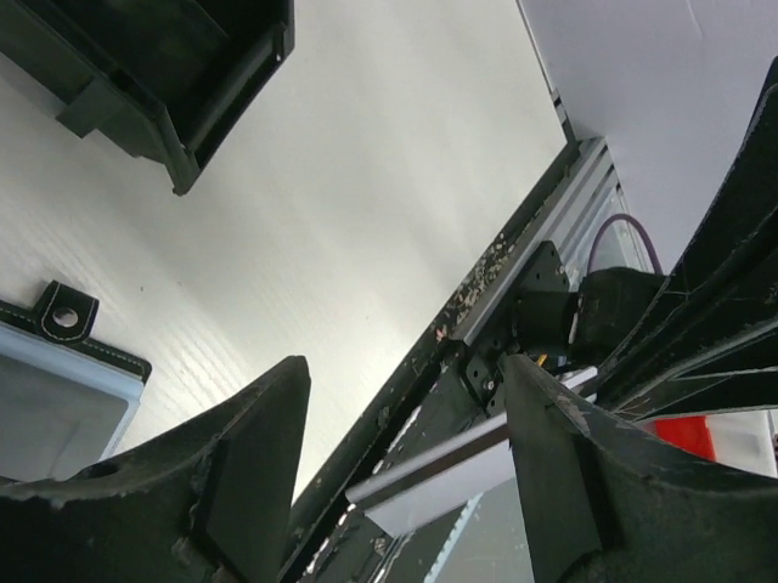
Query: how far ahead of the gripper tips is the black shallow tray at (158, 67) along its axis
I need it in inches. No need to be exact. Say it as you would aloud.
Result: eight inches
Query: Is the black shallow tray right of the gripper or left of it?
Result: left
